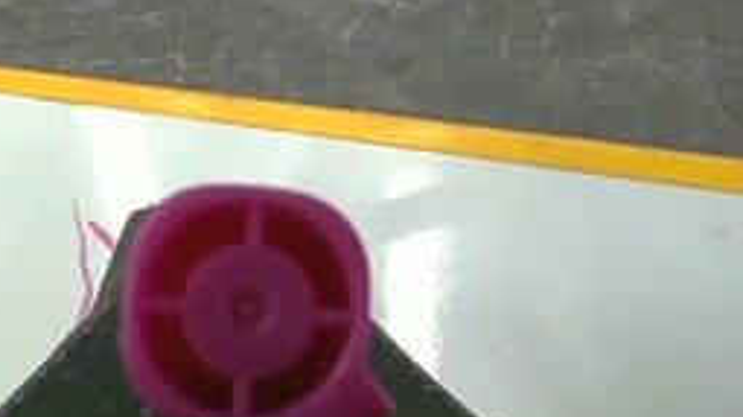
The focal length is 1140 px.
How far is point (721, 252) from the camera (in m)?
0.192
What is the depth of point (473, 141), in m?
0.210
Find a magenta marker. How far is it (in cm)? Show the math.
Position in the image: (246, 330)
Edges: (123, 326), (368, 326)
Size in the image = 368 - 123 = 245 px
Real size ≈ 1.5 cm
Distance = focal length * real size / size in the image = 1140 * 1.5 / 245 = 7.0 cm
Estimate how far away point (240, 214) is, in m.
0.071
